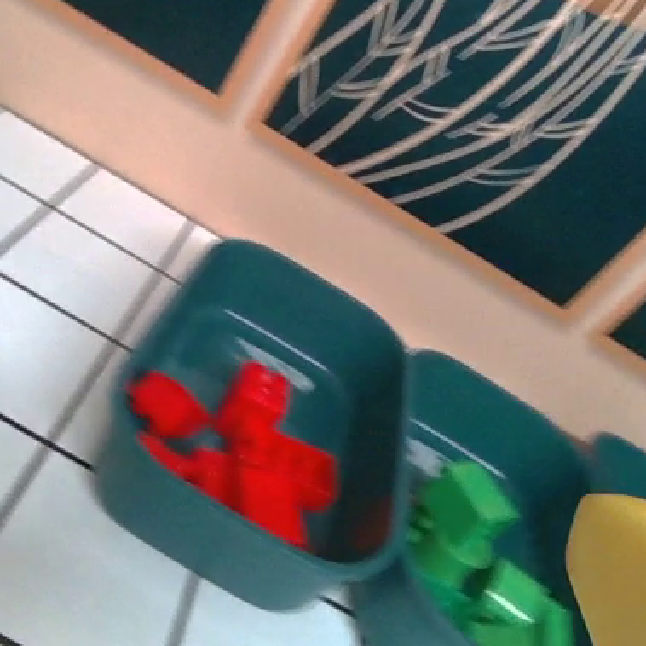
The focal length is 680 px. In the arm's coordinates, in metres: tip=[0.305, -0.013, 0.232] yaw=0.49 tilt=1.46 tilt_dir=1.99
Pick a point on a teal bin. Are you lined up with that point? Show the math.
Teal bin: at (249, 304)
Spot straight below the gripper: below the picture
Offset right in the picture ≈ 0.118 m
Offset up in the picture ≈ 0.357 m
Picture right, in the arm's axes = (cos(yaw), sin(yaw)) = (cos(0.49), sin(0.49)) = (0.882, 0.471)
Picture up, in the arm's axes = (-sin(yaw), cos(yaw)) = (-0.471, 0.882)
Move = offset right * picture right + offset up * picture up = 0.118 * (0.882, 0.471) + 0.357 * (-0.471, 0.882) = (-0.064, 0.370) m
New position = tip + move = (0.305, -0.013) + (-0.064, 0.370) = (0.241, 0.357) m
Distance to move = sqrt((-0.064)^2 + 0.370^2) = 0.375 m
Lined up (within 0.02 m)? 0.375 >= 0.02, so no
